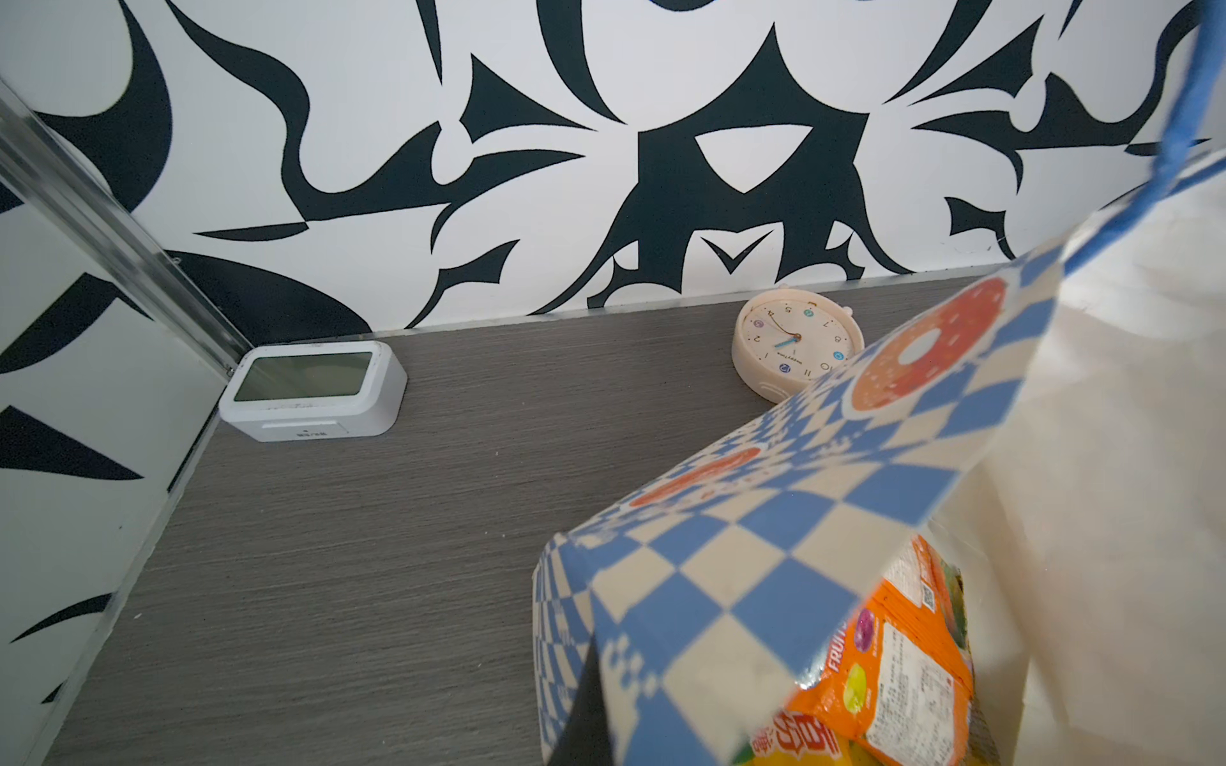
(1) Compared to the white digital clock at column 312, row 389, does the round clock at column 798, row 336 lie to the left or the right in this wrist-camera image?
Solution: right
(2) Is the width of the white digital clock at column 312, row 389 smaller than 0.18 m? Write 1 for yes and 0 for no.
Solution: 1
